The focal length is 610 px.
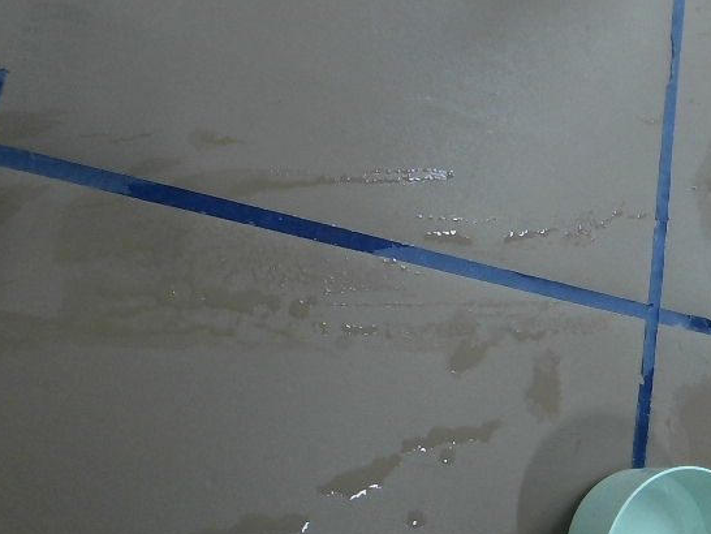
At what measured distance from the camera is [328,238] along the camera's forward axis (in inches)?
12.84

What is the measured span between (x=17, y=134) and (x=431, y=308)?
8.87 inches

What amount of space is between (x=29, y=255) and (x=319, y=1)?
0.20 m

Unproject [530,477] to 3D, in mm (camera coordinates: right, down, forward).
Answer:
(102, 122, 351)

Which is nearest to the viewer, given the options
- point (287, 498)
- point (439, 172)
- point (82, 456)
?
point (82, 456)

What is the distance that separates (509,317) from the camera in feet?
1.17

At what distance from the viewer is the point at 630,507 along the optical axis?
0.36 m

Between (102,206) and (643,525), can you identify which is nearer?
(102,206)

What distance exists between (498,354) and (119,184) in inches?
8.86

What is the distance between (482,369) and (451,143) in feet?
0.43

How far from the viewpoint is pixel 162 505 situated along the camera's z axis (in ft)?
0.95

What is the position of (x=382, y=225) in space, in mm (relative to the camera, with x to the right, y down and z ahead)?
(15, -23, 337)

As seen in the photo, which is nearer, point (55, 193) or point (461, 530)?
point (55, 193)

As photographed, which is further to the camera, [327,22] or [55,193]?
[327,22]

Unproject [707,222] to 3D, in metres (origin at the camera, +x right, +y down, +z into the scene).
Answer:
(0.241, -0.031, 0.411)

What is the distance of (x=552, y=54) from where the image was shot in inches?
15.10

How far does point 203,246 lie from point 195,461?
105 mm

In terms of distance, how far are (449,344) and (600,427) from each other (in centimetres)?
11.4

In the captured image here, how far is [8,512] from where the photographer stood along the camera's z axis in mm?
269

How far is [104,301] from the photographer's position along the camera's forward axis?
0.948 ft

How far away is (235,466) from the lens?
301mm

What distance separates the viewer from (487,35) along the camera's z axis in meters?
0.37

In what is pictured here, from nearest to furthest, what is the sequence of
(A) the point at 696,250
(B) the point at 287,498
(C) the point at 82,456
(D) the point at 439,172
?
1. (C) the point at 82,456
2. (B) the point at 287,498
3. (D) the point at 439,172
4. (A) the point at 696,250
